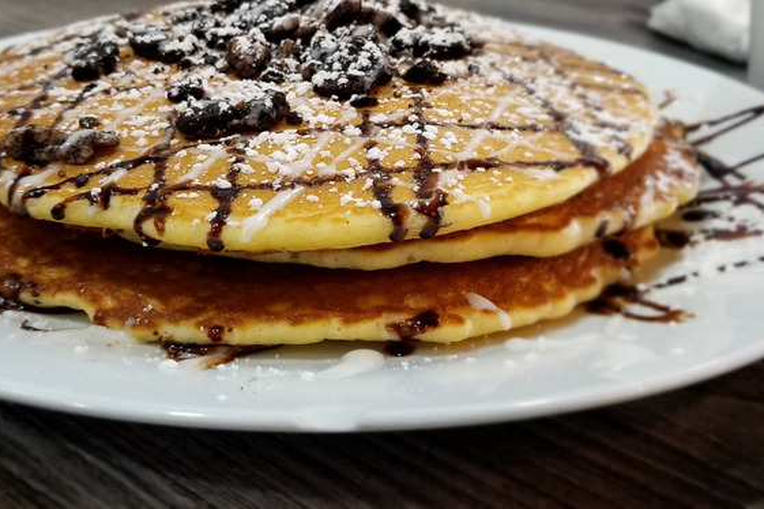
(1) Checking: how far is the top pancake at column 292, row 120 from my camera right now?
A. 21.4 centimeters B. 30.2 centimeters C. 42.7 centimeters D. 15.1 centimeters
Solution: B
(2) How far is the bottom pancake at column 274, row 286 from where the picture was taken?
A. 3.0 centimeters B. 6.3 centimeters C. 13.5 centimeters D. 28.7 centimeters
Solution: D
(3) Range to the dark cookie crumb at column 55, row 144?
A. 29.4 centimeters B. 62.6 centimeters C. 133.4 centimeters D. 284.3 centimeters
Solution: A
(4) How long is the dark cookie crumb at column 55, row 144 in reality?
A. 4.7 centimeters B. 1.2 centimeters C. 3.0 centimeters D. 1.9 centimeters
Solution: C
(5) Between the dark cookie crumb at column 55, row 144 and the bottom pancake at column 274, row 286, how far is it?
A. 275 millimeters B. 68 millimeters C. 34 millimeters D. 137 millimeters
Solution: B
